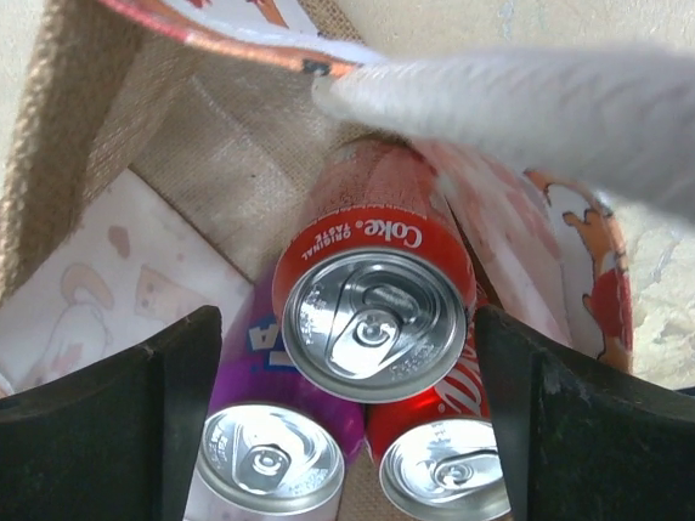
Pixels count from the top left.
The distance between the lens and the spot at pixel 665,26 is 0.20 m.
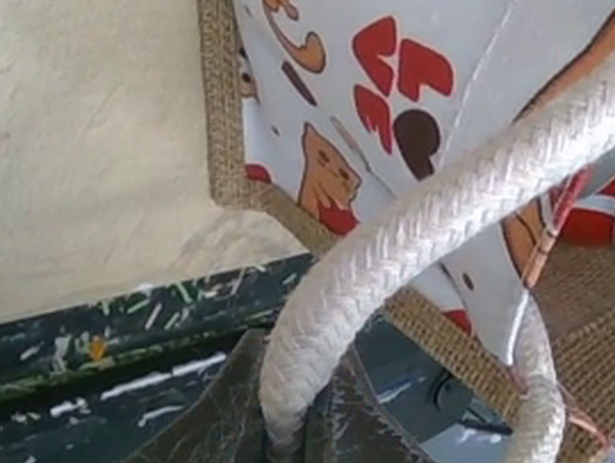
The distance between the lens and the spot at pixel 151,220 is 0.29 m.
